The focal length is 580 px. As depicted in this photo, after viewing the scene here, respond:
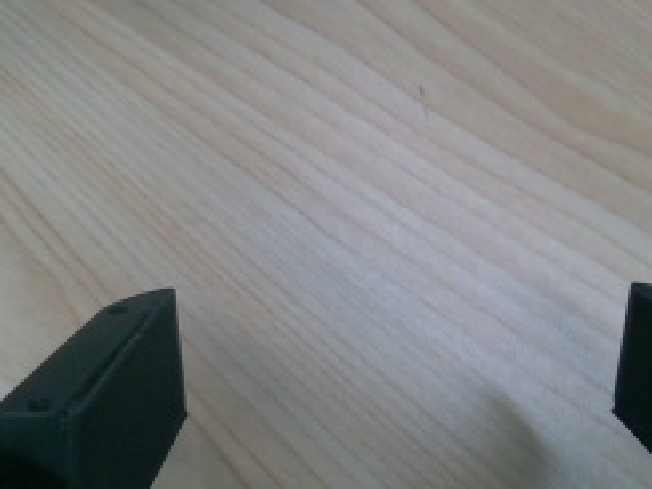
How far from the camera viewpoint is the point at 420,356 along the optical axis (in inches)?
4.67

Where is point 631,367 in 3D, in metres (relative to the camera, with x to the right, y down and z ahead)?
(0.048, 0.019, 0.088)

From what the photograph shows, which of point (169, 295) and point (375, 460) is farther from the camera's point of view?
point (375, 460)

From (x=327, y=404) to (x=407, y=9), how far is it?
110 millimetres

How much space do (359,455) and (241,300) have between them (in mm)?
39

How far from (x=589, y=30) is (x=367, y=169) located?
0.272 feet

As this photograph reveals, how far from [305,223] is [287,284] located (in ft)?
0.050

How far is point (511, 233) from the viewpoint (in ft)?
0.437

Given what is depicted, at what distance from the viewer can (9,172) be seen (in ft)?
0.420

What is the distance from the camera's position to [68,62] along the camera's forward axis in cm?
14.2

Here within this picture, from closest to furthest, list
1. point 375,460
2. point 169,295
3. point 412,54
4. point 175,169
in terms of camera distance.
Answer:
point 169,295 → point 375,460 → point 175,169 → point 412,54

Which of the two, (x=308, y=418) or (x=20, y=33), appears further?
(x=20, y=33)

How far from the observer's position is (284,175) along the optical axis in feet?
0.441

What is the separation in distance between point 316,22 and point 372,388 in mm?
97

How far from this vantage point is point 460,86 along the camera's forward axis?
0.496ft

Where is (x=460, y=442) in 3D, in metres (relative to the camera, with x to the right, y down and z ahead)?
(0.027, 0.039, 0.112)

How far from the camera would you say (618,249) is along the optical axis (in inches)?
5.28

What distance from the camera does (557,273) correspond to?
13.0cm

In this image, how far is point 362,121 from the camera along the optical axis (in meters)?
0.143

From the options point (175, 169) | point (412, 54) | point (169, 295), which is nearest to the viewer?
point (169, 295)

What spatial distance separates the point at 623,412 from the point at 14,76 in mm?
152

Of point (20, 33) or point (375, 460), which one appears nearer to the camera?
point (375, 460)

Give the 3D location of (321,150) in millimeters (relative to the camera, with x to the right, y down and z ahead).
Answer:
(-1, -22, 138)
